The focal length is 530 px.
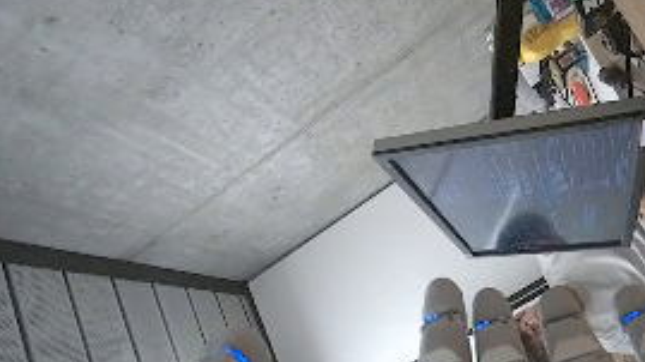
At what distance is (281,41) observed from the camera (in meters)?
1.569

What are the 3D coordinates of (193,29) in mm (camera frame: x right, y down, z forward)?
(-304, -322, 1426)

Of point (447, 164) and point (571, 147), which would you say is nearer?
point (571, 147)

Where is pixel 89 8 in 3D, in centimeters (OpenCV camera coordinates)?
(-48.2, -32.0, 127.5)

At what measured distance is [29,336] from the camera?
162.0cm

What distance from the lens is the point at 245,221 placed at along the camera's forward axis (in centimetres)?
230.8

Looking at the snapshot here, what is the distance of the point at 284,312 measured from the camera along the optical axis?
104.33 inches

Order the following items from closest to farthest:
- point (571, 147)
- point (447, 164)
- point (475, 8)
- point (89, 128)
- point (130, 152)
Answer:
point (571, 147) < point (447, 164) < point (89, 128) < point (130, 152) < point (475, 8)

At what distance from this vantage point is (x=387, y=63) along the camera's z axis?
72.47 inches

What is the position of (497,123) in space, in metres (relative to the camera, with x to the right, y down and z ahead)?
(0.235, -0.067, 0.708)

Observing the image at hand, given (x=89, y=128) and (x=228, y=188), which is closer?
(x=89, y=128)

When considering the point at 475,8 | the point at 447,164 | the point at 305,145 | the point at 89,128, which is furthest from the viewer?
the point at 305,145

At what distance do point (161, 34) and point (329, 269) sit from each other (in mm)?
1471

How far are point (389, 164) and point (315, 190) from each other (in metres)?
1.530

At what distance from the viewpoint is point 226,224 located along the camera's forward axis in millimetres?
2235

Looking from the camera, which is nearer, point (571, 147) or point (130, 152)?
point (571, 147)

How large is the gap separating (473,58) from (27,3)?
1416 millimetres

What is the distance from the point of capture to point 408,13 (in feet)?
5.579

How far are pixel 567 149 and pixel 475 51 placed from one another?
1.361 metres

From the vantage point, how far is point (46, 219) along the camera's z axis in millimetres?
1770

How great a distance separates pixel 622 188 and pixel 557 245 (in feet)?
1.042

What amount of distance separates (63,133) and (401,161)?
1062mm

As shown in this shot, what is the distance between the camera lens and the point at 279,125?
1.871 meters
